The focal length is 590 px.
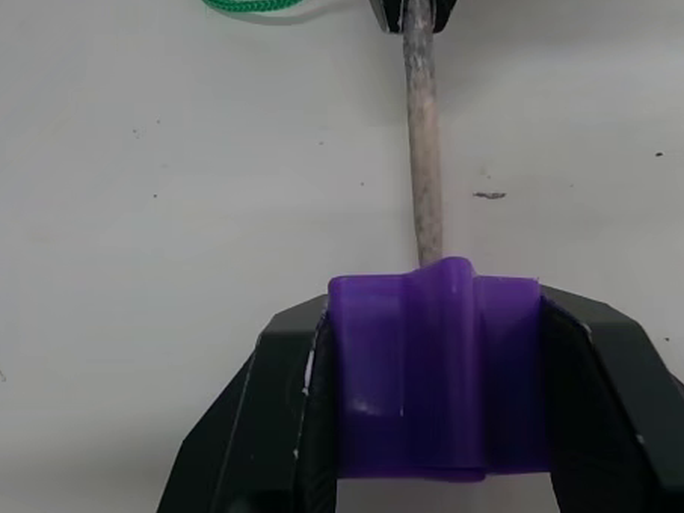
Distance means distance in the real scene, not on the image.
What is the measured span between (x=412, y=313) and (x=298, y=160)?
0.045 m

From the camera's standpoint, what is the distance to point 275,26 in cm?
12.4

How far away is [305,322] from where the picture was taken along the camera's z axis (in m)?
0.082

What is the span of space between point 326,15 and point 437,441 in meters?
0.090

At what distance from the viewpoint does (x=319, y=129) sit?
0.381 ft

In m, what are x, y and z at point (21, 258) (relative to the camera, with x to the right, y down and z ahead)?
(-0.058, 0.000, 0.110)

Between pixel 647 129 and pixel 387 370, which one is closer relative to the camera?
pixel 387 370

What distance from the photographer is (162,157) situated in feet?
0.378

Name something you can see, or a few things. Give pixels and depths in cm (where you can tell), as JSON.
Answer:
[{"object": "lace", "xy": [423, 151]}, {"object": "purple block", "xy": [438, 368], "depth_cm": 7.6}]

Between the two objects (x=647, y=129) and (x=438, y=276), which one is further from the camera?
(x=647, y=129)

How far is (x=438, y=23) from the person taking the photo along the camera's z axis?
96 millimetres

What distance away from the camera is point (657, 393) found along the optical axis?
62 millimetres

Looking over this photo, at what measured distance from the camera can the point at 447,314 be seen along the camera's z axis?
0.252 ft

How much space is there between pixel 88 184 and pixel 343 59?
0.055 m

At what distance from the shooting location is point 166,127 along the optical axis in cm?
11.7

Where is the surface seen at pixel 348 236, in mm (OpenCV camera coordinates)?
(1, -4, 109)

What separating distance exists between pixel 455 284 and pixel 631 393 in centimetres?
2.5
